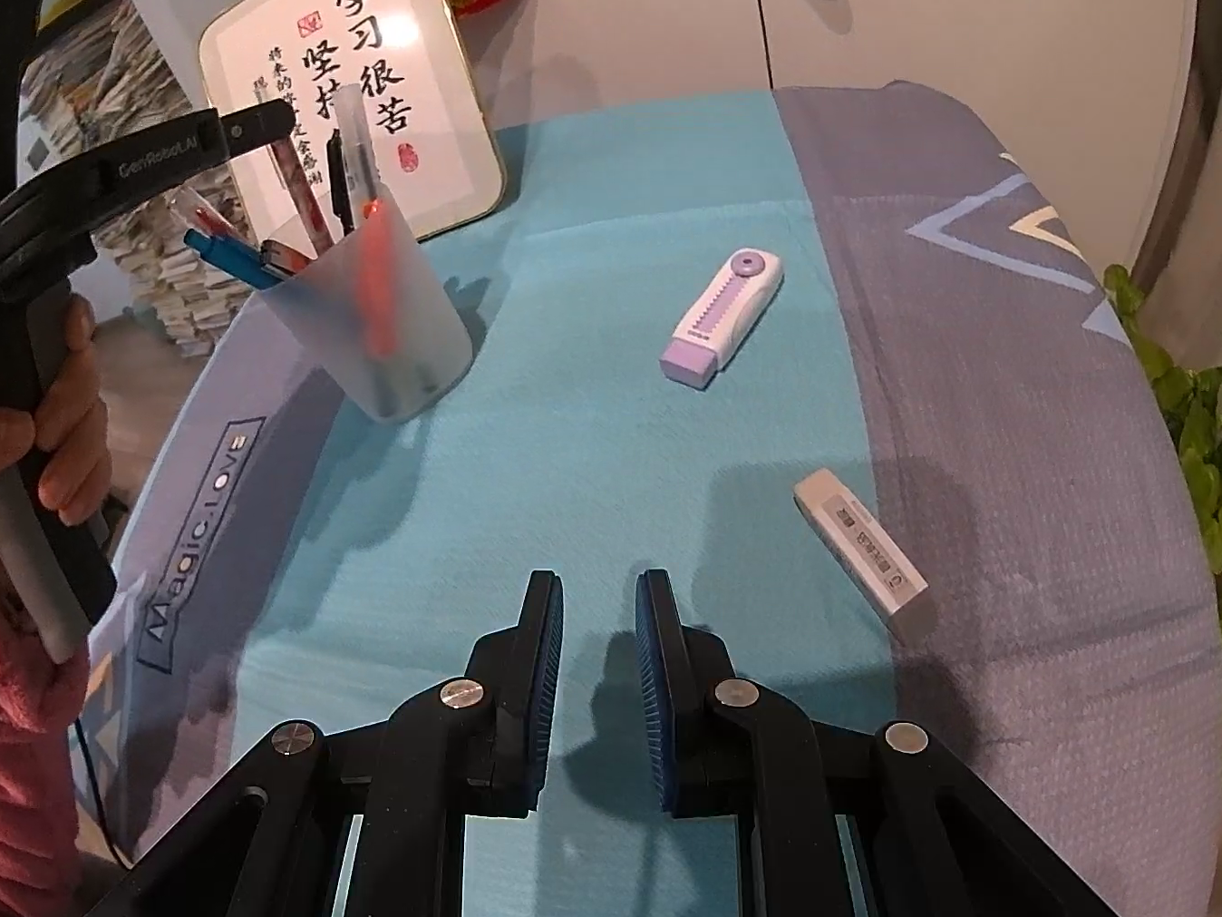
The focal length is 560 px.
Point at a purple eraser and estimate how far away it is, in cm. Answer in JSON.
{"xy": [689, 365], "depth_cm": 21.3}
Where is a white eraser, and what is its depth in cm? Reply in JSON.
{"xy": [860, 544], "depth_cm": 15.9}
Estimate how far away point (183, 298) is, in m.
1.17
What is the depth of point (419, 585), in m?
0.20
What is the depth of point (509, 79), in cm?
55.5
